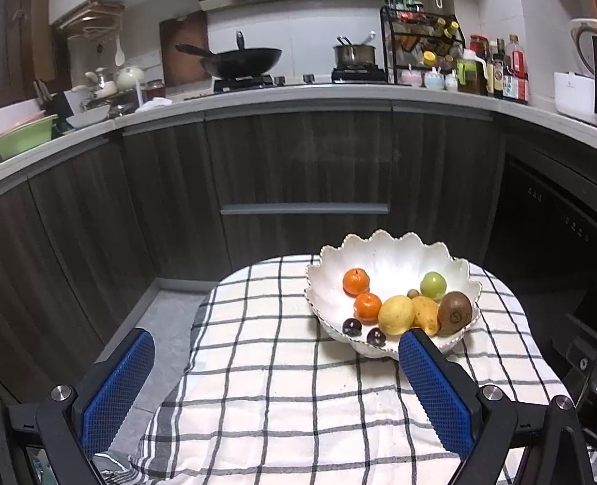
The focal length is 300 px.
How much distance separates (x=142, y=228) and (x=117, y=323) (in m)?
0.41

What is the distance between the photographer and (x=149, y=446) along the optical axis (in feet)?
0.88

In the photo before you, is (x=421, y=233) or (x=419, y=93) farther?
(x=421, y=233)

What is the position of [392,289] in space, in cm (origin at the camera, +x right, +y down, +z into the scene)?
(17.1, 8.4, 51.5)

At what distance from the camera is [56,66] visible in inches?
38.76

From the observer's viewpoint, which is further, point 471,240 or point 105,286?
point 471,240

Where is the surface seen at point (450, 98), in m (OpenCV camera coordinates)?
(0.462, -0.427, 0.736)

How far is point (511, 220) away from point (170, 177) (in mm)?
1175

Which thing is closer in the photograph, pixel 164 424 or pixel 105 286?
pixel 164 424

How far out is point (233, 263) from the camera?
1.15m

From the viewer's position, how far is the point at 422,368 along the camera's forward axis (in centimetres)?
9.2

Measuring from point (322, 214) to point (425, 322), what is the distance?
0.65 meters

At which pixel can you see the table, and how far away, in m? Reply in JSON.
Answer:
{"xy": [248, 369], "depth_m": 0.386}

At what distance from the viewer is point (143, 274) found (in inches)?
44.90

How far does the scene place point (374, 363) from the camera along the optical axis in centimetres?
38.5

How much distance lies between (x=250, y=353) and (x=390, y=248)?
12.65 inches

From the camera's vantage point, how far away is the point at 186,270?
1.20 meters

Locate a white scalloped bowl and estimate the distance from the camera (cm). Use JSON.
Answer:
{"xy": [381, 255], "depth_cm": 55.6}

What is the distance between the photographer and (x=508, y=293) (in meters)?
0.47
